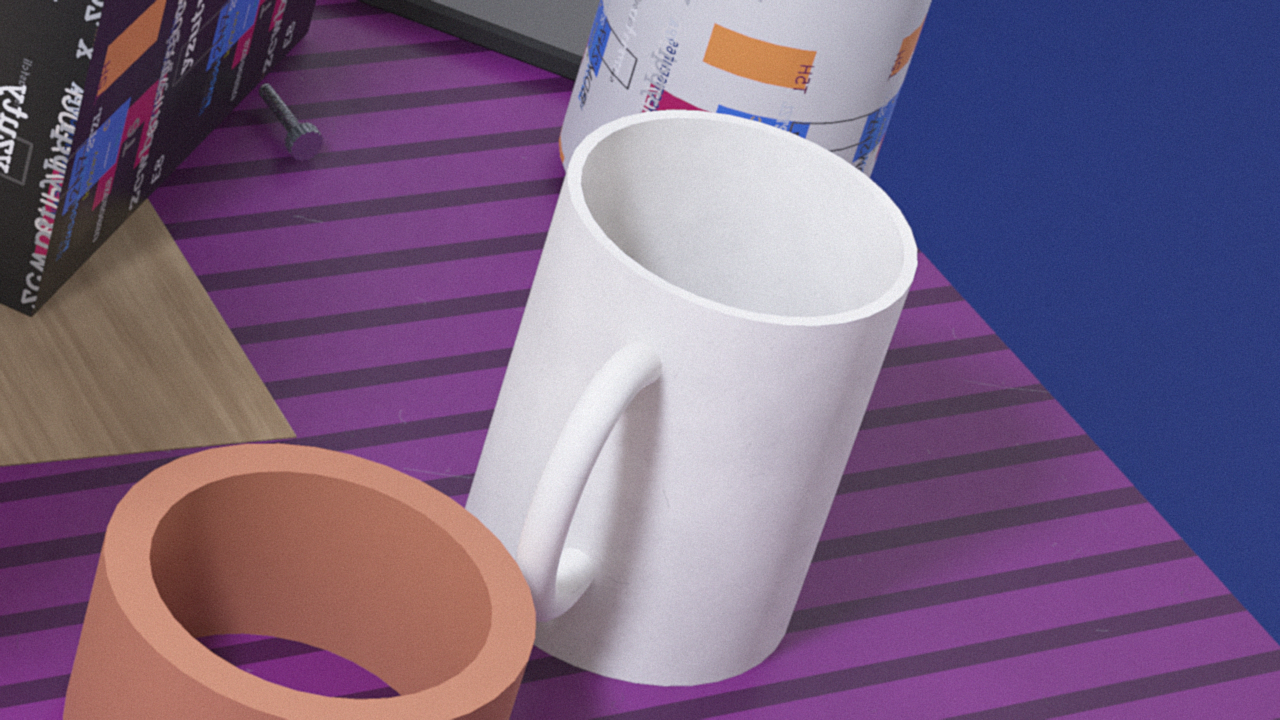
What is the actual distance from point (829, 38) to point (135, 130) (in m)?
0.179

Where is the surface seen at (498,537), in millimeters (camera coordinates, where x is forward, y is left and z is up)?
(1072, 33, -42)

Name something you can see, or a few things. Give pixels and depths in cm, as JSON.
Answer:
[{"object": "mug", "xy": [683, 401], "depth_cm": 102.6}]

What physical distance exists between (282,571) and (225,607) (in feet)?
0.051

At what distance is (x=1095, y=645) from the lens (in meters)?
1.131

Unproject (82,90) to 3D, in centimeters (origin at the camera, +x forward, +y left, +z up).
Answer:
(108.5, 13.2, 6.4)

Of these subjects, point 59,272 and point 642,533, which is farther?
point 59,272

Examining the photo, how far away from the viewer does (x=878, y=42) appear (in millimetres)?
1183

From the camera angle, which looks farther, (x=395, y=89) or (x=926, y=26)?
(x=926, y=26)

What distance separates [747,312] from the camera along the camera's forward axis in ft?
3.326

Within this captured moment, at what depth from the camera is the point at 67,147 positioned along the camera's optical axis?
43.11 inches

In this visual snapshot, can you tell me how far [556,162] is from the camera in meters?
1.243

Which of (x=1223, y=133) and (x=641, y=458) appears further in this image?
(x=1223, y=133)

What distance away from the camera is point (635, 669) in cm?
107.0

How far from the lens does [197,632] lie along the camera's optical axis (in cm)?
104.3

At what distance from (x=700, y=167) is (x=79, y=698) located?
201mm

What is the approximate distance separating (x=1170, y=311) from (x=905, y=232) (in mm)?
1863

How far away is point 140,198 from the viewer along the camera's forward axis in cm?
117.1
